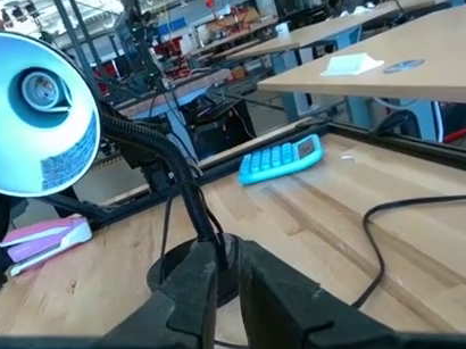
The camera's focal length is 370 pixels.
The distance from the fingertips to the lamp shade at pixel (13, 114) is 12.7 in.
